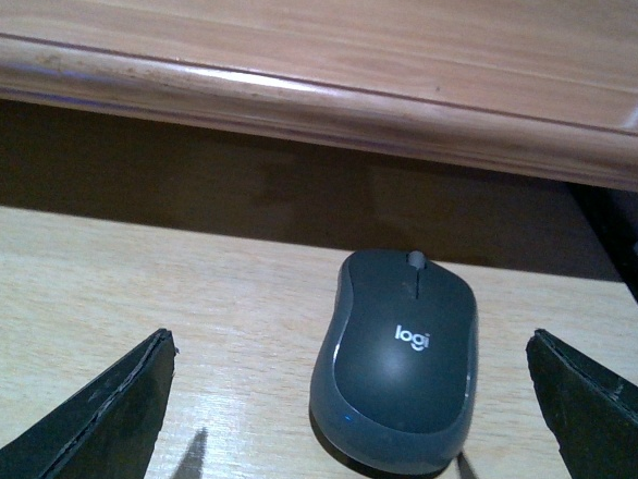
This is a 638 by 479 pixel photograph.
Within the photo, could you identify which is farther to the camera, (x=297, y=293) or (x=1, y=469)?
(x=297, y=293)

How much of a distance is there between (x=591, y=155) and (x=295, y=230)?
5.06 inches

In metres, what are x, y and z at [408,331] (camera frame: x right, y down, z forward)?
(0.030, 0.031, 0.147)

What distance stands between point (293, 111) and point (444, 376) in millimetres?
105

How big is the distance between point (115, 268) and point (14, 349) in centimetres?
4.8

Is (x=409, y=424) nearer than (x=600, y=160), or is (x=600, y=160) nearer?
(x=409, y=424)

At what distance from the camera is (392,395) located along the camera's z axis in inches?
5.26

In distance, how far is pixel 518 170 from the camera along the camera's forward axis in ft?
0.564

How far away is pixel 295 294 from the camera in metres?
0.190

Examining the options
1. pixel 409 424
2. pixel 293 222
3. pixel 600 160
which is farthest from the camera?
pixel 293 222

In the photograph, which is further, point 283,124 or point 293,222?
point 293,222

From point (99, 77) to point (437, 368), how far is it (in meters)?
0.152

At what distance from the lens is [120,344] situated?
162mm

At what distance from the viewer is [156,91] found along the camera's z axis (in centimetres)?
15.3

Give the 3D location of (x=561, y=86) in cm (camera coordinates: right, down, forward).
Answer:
(10.5, -6.6, 18.9)

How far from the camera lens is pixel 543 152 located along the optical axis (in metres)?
0.165

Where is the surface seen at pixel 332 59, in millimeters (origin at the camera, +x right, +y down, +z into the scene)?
(5, -71, 173)

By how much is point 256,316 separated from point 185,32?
118mm

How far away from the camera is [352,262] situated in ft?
0.568

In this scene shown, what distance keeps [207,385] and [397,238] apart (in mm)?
117

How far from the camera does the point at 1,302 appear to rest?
0.166 metres

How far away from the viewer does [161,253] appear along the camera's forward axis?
0.197 m

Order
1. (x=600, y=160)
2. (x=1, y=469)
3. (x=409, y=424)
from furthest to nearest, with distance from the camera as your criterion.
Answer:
(x=600, y=160) → (x=409, y=424) → (x=1, y=469)
